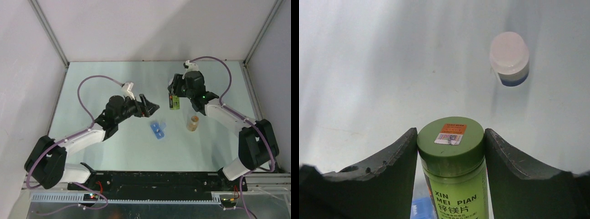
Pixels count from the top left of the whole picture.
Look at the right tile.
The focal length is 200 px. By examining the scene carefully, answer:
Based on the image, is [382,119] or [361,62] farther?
[361,62]

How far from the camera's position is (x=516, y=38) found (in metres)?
0.225

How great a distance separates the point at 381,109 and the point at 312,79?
236 mm

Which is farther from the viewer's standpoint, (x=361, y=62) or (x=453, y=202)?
(x=361, y=62)

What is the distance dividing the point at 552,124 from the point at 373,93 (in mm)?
334

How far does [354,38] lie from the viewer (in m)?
0.462

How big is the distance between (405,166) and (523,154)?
61 millimetres

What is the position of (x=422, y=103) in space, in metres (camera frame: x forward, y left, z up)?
(0.359, 0.039, 0.011)

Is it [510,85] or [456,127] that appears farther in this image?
[510,85]

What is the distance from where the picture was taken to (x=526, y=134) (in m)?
0.281

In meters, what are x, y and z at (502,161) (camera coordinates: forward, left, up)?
(0.095, -0.029, -0.026)

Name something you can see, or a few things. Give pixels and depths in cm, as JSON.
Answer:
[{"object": "upright green bottle", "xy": [454, 182], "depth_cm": 12.7}, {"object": "white bottle", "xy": [509, 58], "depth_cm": 22.9}]

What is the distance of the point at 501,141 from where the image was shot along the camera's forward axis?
11.3 centimetres

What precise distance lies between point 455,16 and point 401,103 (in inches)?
7.63

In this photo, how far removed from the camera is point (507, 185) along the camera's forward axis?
0.289 feet

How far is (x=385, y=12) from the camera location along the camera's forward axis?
0.439 meters

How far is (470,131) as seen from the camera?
0.449 feet

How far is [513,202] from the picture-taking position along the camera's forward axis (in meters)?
0.080
